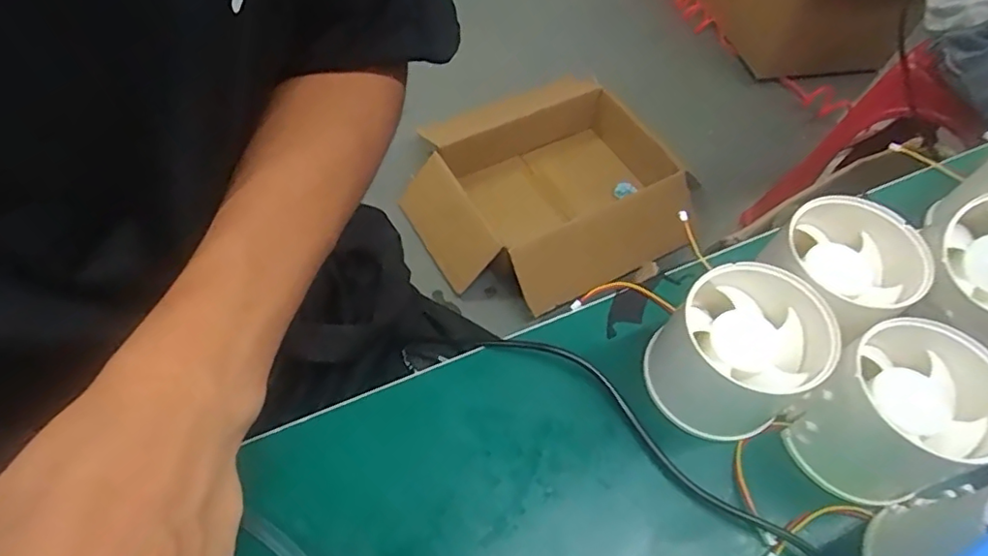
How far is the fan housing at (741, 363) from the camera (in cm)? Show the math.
Endpoints: (807, 282), (669, 420)
True size: about 7.6 cm
Size in the image = sqrt((807 - 669)^2 + (420 - 282)^2) = 195 px
Focal length: about 580 px
Distance from the camera = focal length * true size / size in the image = 580 * 7.6 / 195 = 22.6 cm
